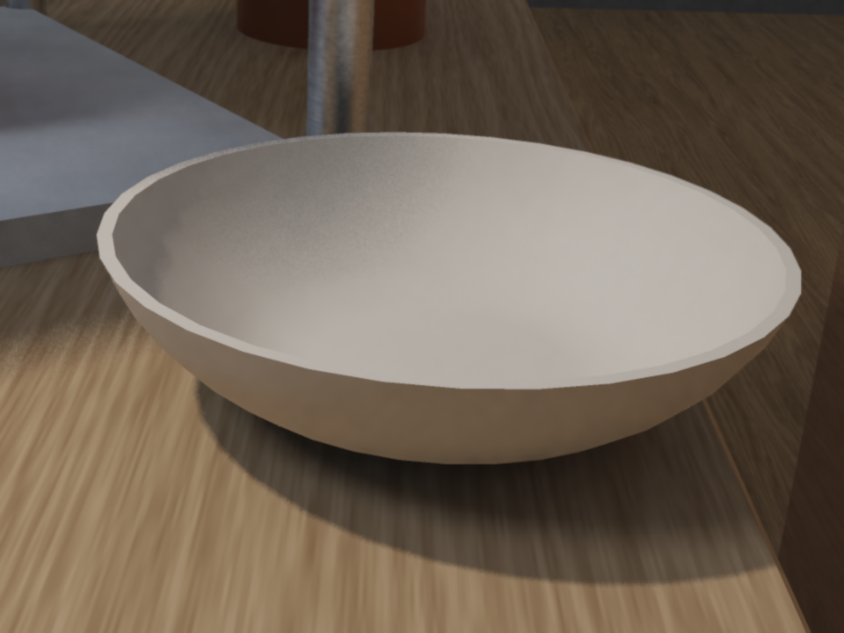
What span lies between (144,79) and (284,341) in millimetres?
204

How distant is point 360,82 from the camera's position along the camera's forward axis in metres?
0.377

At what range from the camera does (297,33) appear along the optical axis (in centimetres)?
58.5

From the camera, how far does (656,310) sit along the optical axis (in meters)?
0.309

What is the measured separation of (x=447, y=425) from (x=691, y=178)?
228.4 cm

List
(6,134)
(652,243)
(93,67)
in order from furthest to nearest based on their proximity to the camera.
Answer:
1. (93,67)
2. (6,134)
3. (652,243)

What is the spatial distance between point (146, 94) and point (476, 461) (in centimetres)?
25.8

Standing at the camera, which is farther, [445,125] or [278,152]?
[445,125]

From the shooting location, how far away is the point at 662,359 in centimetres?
29.3

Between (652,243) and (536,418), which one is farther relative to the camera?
(652,243)

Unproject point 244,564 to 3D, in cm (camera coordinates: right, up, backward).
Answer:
(-3.1, -4.3, -23.0)

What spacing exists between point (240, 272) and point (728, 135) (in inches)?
99.05

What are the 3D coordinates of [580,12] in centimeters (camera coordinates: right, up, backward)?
(45.5, 87.1, -381.0)

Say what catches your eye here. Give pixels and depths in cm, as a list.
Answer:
- bowl (447, 290): 33.3 cm

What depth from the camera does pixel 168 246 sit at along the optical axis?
0.298 m

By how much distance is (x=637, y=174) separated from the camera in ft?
1.083

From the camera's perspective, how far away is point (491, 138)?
34.8cm

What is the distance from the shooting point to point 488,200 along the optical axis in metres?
0.345
